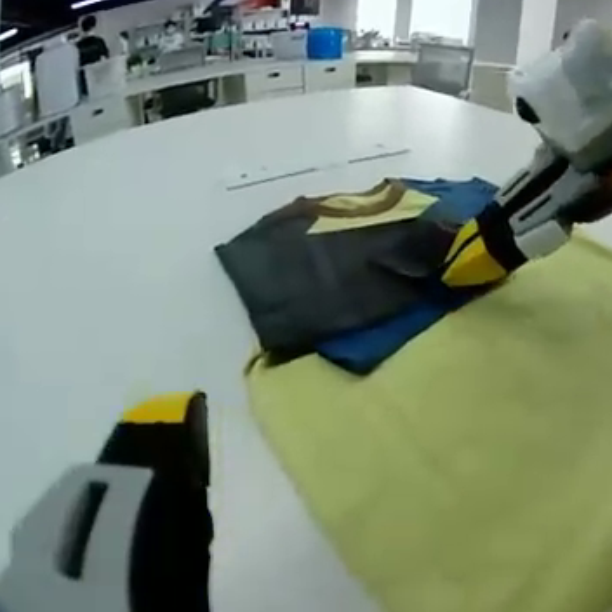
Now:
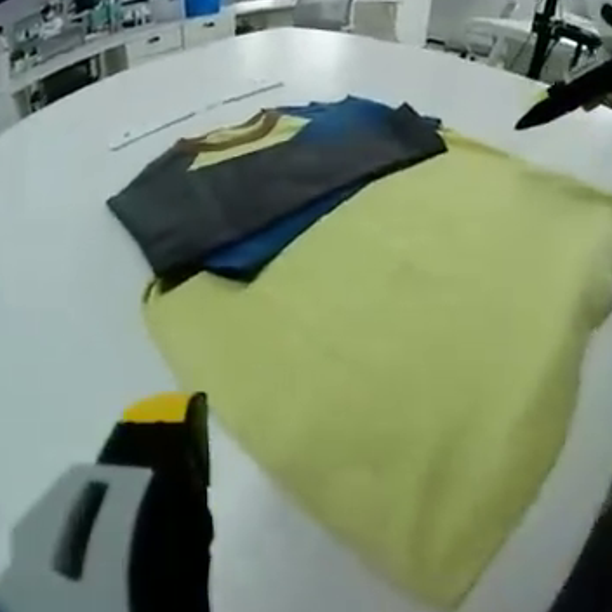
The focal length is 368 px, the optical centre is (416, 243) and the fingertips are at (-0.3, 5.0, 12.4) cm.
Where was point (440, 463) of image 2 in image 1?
[514, 593]
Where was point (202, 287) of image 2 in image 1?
[311, 372]
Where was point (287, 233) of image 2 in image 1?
[409, 329]
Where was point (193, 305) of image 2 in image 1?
[301, 391]
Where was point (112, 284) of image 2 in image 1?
[212, 345]
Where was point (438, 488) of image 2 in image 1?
out of view
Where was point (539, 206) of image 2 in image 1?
out of view
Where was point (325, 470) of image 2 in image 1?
[410, 581]
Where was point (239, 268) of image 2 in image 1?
[354, 361]
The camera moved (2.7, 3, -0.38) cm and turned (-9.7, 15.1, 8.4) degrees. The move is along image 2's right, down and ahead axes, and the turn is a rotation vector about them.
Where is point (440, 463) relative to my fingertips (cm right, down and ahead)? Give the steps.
In image 1: (514, 593)
Lens distortion: too large to triangulate
Depth by eye ≈ 14.7 cm
Right of the camera ≈ 1.1 cm
Down from the camera ≈ 10.1 cm
From the fingertips = (right, down, depth) - fingertips = (1.1, 10.1, 14.7) - (-0.3, 5.0, 12.4) = (1.4, 5.1, 2.3) cm
Between the fingers? no
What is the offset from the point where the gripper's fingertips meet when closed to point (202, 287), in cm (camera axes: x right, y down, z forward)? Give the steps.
In image 1: (311, 372)
Lens distortion: too large to triangulate
Depth by eye ≈ 20.5 cm
Right of the camera ≈ -13.7 cm
Down from the camera ≈ 2.8 cm
From the fingertips = (right, down, depth) - fingertips = (-13.7, 2.8, 20.5) - (-0.3, 5.0, 12.4) = (-13.4, -2.2, 8.1) cm
Between the fingers? no
